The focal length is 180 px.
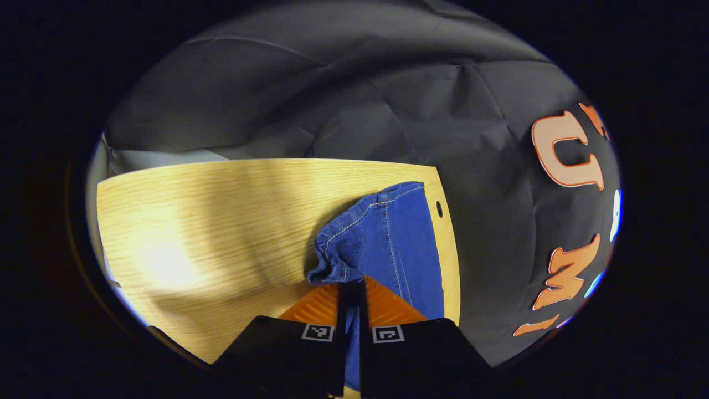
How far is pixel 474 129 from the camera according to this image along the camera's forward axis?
47.9cm

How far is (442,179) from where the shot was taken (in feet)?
2.10

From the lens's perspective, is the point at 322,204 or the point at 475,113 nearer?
the point at 322,204

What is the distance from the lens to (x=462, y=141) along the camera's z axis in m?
0.53

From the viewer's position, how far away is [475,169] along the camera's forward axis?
1.740 ft

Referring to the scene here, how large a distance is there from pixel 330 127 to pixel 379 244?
62.2cm

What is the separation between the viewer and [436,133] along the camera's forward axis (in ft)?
1.86

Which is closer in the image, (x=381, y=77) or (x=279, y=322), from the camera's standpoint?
(x=279, y=322)

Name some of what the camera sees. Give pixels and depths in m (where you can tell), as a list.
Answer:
- wooden table (221, 221)
- black cloth wall (333, 100): 0.534 m
- blue jeans (387, 238): 0.232 m

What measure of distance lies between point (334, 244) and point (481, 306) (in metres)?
0.91

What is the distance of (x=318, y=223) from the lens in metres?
0.17

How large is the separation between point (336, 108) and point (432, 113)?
14.15 inches

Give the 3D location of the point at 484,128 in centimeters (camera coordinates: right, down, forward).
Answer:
(46.1, -30.7, 44.9)

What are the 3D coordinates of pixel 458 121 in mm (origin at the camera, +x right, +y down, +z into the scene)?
(375, -344, 498)

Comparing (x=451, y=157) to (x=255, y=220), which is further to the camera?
(x=451, y=157)

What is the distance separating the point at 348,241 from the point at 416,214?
18.8cm

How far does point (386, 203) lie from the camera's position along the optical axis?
24.6 cm

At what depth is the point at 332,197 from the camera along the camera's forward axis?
19.3 centimetres
